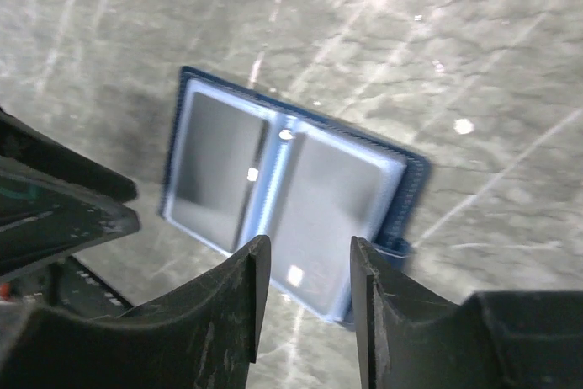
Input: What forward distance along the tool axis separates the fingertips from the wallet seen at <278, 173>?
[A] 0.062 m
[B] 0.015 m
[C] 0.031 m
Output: A
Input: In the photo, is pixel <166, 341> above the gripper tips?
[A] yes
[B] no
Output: B
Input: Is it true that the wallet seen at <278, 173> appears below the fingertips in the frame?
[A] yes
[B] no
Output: B
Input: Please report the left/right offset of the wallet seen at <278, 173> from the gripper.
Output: Left: 0.020 m.
